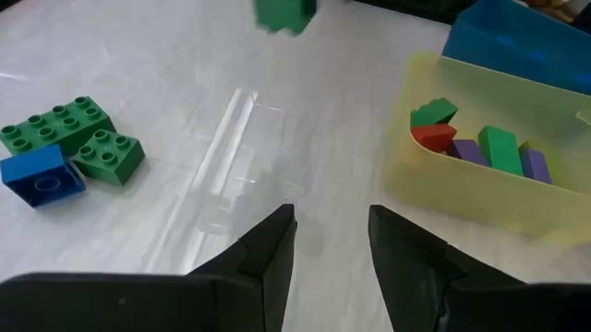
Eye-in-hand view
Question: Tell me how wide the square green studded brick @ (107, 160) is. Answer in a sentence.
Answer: The width across the square green studded brick @ (107, 160) works out to 1.4 in.

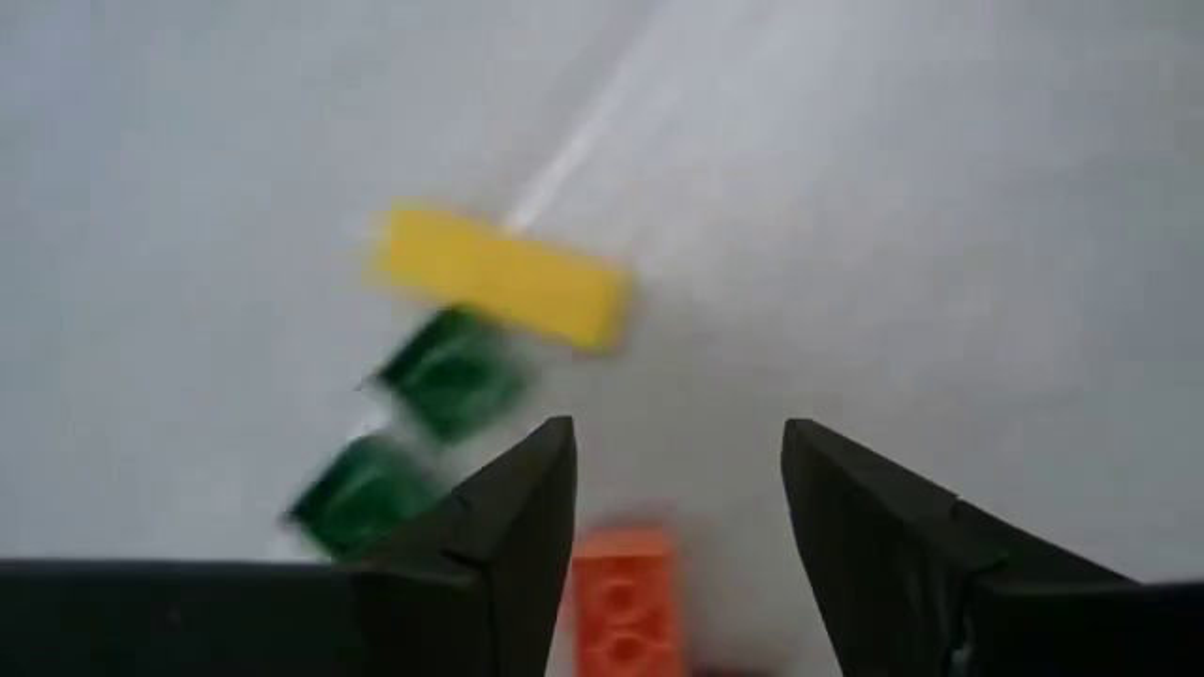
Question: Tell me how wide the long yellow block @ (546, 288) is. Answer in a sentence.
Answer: The width across the long yellow block @ (546, 288) works out to 1.0 in.

